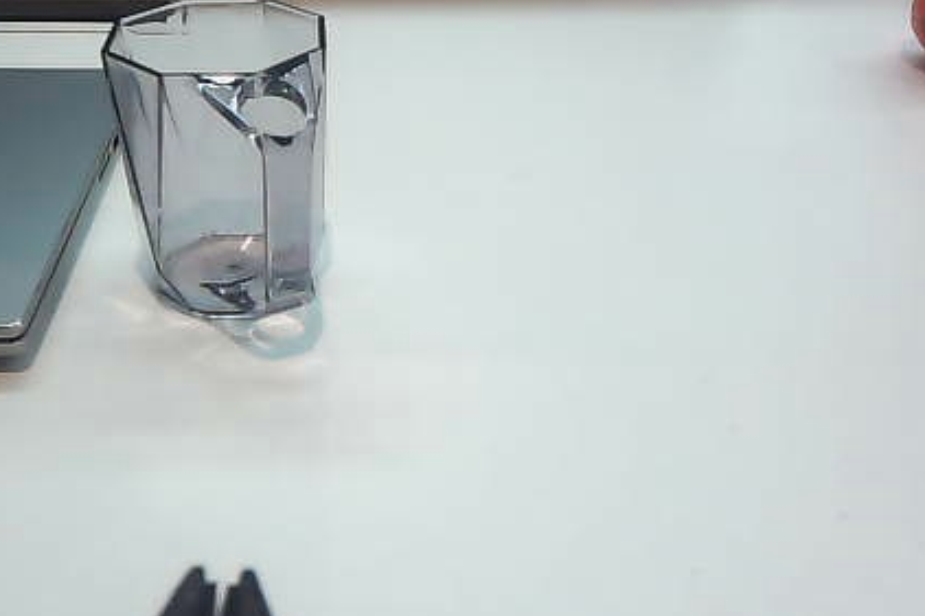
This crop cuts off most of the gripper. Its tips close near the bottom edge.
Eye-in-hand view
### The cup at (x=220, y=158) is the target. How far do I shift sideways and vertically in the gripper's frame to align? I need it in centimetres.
left 2.8, down 7.2

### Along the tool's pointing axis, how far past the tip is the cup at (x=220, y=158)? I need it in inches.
9.0

